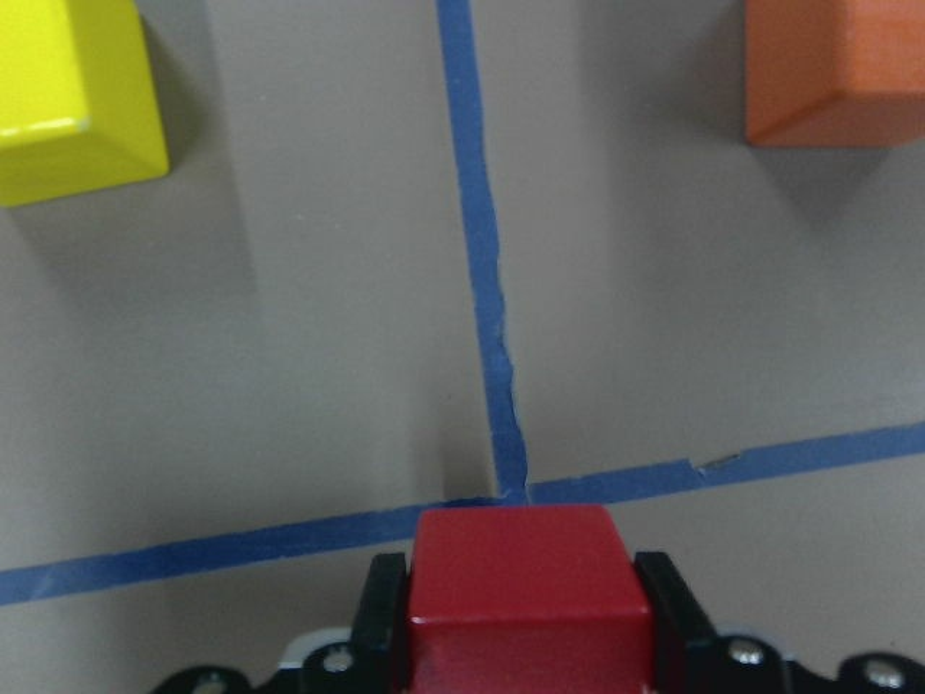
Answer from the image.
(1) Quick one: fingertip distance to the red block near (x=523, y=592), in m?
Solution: 0.023 m
